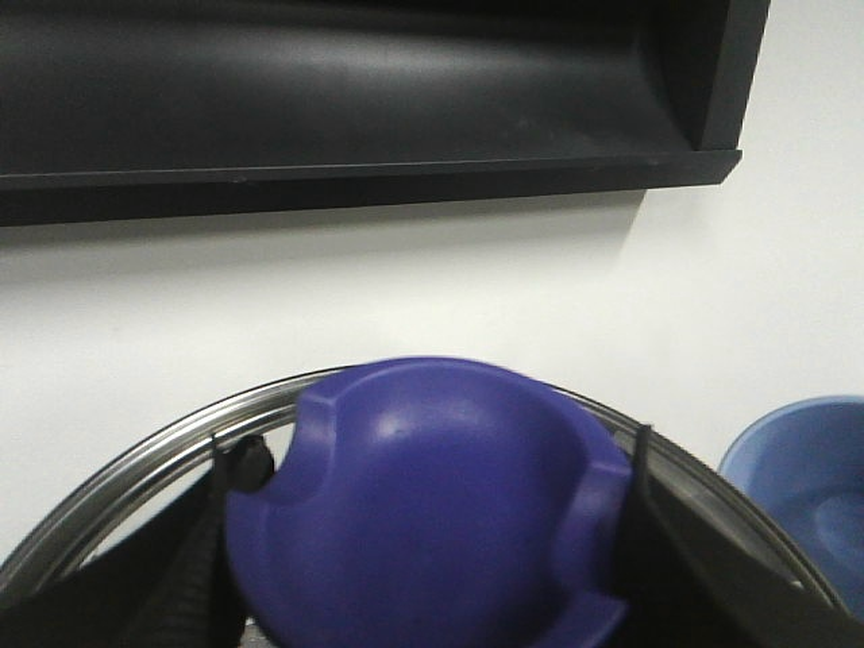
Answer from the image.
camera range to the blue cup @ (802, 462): 27.4cm
